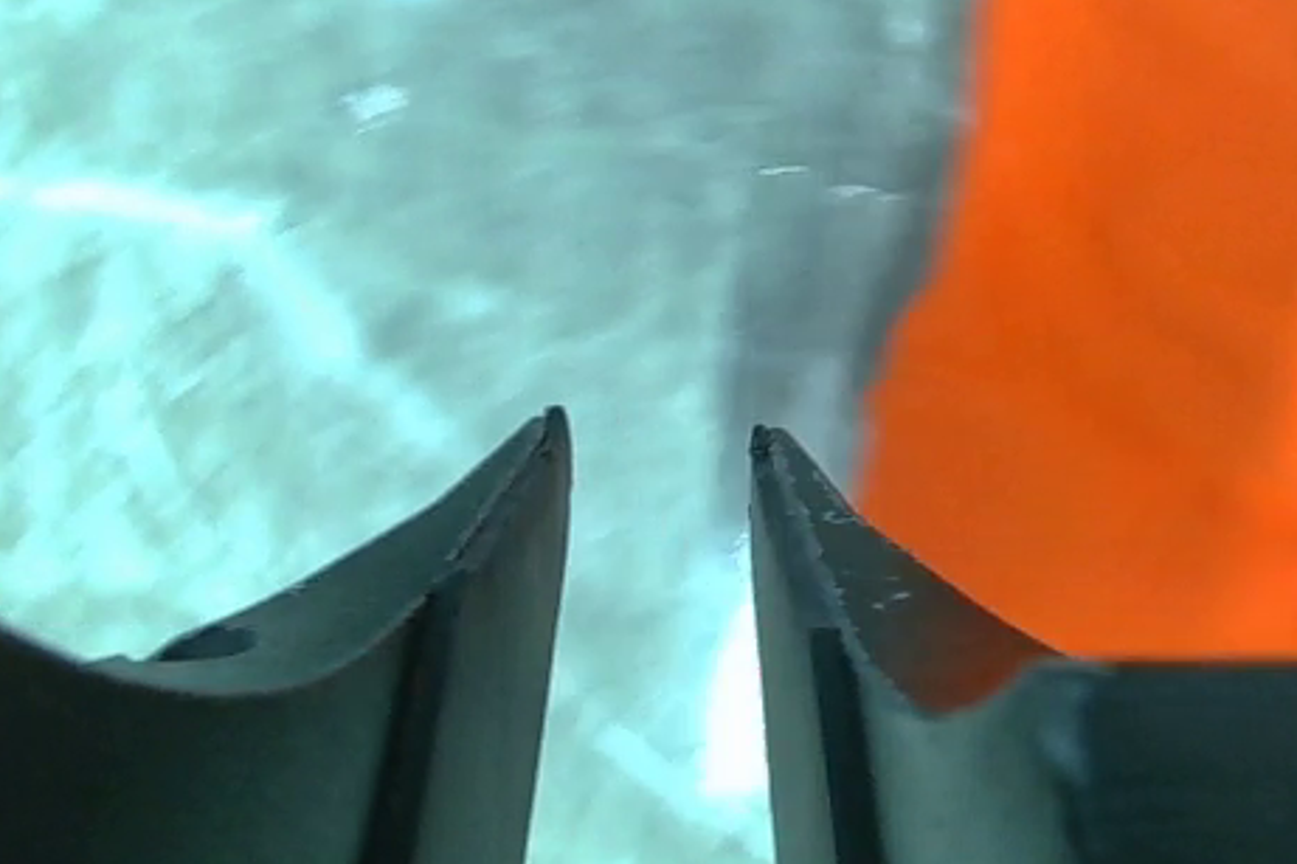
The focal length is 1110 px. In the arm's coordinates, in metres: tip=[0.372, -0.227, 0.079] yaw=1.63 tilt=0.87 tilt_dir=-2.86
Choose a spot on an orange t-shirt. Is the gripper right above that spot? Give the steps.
Orange t-shirt: pixel (1242, 144)
Going straight down, the gripper lands at: (766, 395)
Offset right in the picture ~ 0.085 m
Offset up in the picture ~ 0.047 m
Picture right, in the arm's axes = (cos(yaw), sin(yaw)) = (cos(1.63), sin(1.63)) = (-0.059, 0.998)
Picture up, in the arm's axes = (-sin(yaw), cos(yaw)) = (-0.998, -0.059)
Move = offset right * picture right + offset up * picture up = 0.085 * (-0.059, 0.998) + 0.047 * (-0.998, -0.059) = (-0.052, 0.082) m
New position = tip + move = (0.372, -0.227) + (-0.052, 0.082) = (0.320, -0.145) m
Distance to move = sqrt((-0.052)**2 + 0.082**2) = 0.097 m
Lined up (within 0.02 m)? 0.097 >= 0.02, so no
